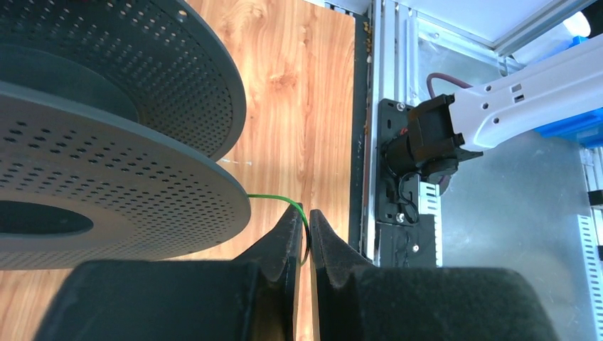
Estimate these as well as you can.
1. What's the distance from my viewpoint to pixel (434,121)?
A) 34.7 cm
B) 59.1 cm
A) 34.7 cm
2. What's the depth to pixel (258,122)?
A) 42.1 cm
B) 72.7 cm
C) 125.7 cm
A) 42.1 cm
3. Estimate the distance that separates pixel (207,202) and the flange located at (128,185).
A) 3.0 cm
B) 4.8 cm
A) 3.0 cm
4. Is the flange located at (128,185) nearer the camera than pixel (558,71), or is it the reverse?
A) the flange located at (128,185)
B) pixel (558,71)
A) the flange located at (128,185)
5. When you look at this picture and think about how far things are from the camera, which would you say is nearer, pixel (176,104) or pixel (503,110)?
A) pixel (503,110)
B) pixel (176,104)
B) pixel (176,104)
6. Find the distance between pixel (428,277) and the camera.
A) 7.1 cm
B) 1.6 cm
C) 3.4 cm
C) 3.4 cm
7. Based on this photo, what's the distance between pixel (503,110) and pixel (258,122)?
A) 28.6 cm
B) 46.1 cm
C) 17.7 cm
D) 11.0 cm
A) 28.6 cm
